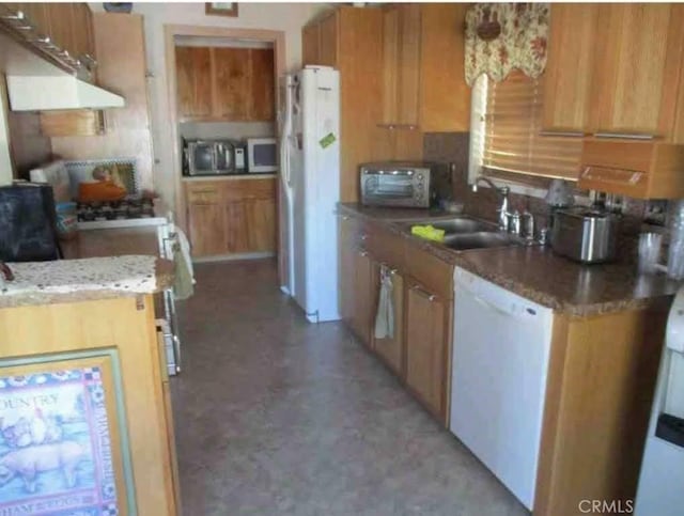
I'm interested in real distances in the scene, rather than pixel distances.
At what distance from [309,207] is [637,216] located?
2.19 metres

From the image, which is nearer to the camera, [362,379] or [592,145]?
[592,145]

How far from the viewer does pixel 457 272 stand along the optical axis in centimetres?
237

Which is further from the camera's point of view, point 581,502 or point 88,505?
point 581,502

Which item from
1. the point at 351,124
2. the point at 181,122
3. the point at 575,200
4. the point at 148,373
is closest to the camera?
the point at 148,373

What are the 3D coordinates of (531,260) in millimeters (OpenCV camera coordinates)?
(793, 9, 2299)

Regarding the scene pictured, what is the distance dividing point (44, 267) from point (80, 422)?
1.41 ft

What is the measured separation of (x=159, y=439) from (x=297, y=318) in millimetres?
2592

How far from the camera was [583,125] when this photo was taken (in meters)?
2.07

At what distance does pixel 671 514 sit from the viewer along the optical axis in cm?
171

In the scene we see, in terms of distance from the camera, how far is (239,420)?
277 cm

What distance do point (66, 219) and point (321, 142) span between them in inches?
68.1

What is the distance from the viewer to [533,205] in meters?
2.86

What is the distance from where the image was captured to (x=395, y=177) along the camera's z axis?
3.62 meters

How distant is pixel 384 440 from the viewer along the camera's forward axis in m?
2.58

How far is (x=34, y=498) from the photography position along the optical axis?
1.50 m

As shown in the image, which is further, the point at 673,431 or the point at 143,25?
the point at 143,25

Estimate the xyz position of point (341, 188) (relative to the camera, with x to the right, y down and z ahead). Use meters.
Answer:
(0.00, -0.50, 3.93)

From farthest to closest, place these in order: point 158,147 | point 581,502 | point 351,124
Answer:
point 158,147, point 351,124, point 581,502

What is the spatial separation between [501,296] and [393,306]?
40.8 inches

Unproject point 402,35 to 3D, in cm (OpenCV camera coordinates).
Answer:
(39, -143, 354)

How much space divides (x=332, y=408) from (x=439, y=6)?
2393mm

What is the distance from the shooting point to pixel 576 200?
2.56 metres
